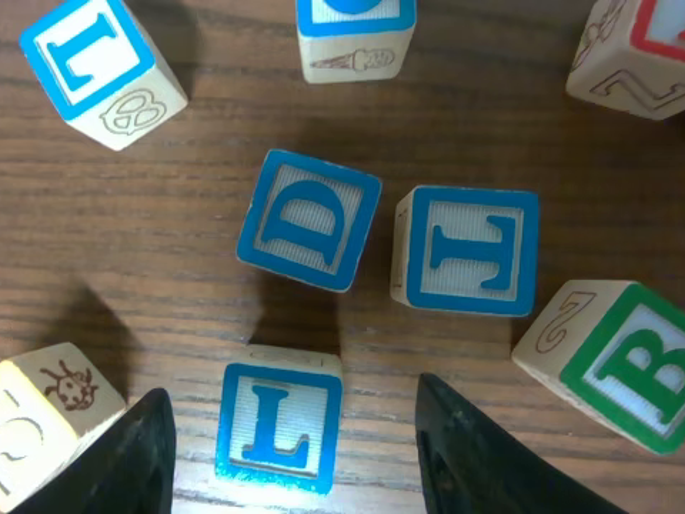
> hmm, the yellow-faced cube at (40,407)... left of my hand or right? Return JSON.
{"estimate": "left"}
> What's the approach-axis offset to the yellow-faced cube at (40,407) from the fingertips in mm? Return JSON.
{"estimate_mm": 22}
